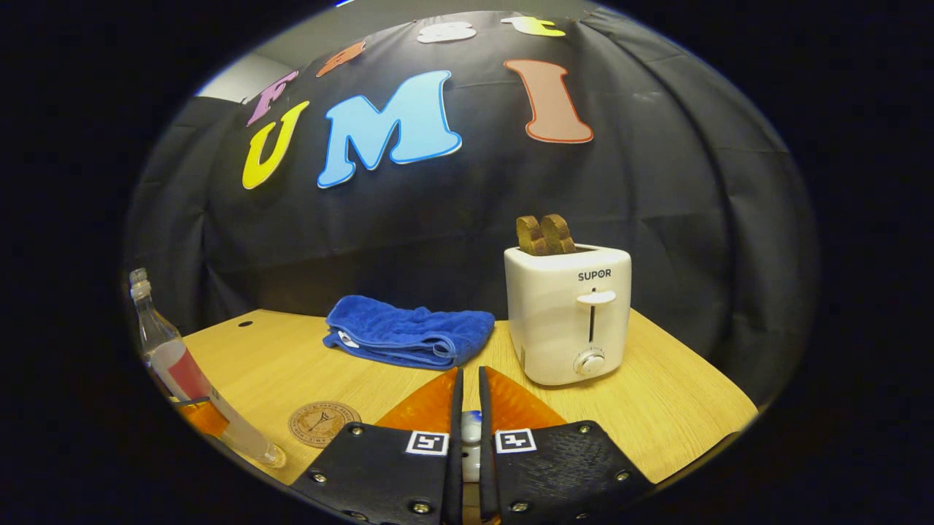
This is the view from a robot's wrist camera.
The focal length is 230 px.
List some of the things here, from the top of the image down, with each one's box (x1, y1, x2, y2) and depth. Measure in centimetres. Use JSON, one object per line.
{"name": "blue letter M", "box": [317, 71, 462, 188], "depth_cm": 38.2}
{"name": "toasted bread slice", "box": [541, 214, 576, 254], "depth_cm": 27.9}
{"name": "toasted bread slice", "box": [516, 216, 549, 256], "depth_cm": 27.4}
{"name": "white toaster", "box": [504, 244, 631, 385], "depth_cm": 19.3}
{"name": "blue towel", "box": [323, 295, 495, 370], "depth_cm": 39.2}

